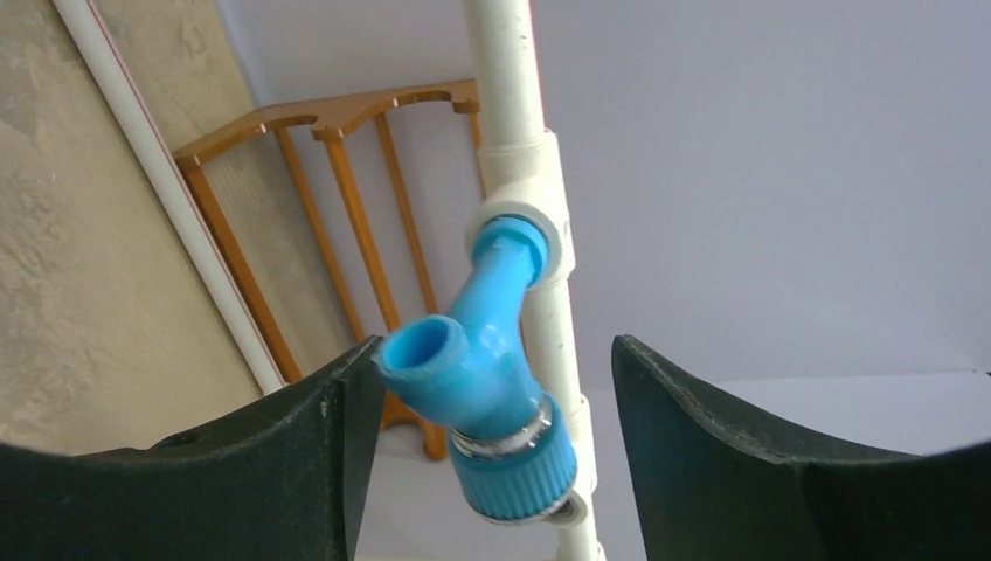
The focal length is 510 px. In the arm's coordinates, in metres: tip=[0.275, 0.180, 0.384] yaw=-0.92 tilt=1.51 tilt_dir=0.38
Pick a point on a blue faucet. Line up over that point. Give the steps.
Blue faucet: at (479, 364)
Where the gripper would land: (499, 340)
Offset right in the picture: about -0.024 m
Offset up in the picture: about -0.013 m
Picture right, in the arm's axes = (cos(yaw), sin(yaw)) = (cos(-0.92), sin(-0.92)) = (0.606, -0.796)
Picture up, in the arm's axes = (-sin(yaw), cos(yaw)) = (0.796, 0.606)
Move = offset right * picture right + offset up * picture up = -0.024 * (0.606, -0.796) + (-0.013) * (0.796, 0.606) = (-0.025, 0.011) m
Target = tip + move = (0.275, 0.180) + (-0.025, 0.011) = (0.250, 0.191) m
Length of the move = sqrt((-0.025)^2 + 0.011^2) = 0.027 m
Lined up before moving (within 0.02 m)? 0.027 >= 0.02, so no
